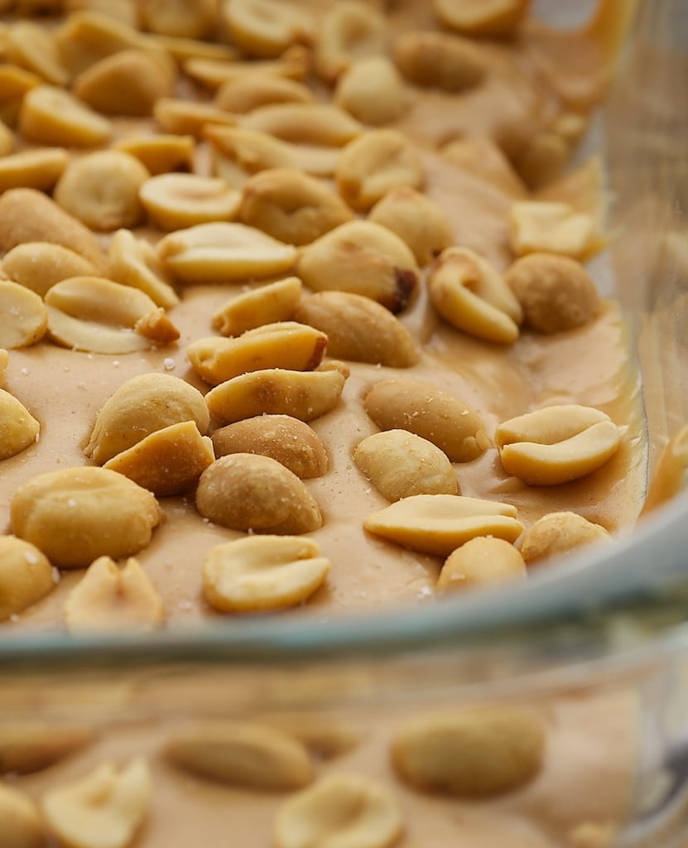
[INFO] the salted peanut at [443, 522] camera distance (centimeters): 18
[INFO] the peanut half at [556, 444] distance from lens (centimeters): 19
